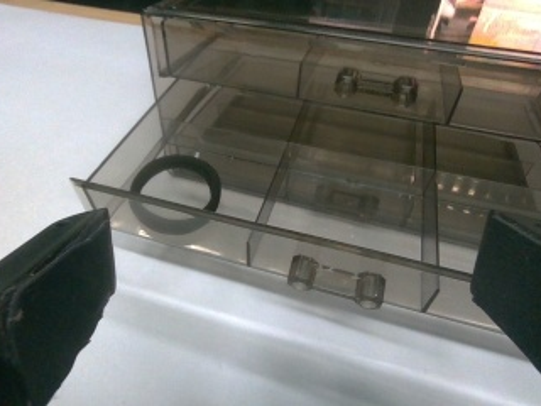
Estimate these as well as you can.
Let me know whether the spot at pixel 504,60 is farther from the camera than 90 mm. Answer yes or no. yes
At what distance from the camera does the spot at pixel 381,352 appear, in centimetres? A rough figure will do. 17 cm
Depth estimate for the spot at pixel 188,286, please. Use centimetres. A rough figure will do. 18 cm
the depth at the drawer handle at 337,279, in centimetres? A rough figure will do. 14 cm
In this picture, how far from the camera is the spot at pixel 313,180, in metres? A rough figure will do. 0.20 m
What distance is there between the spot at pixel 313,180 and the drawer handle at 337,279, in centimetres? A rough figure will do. 8 cm
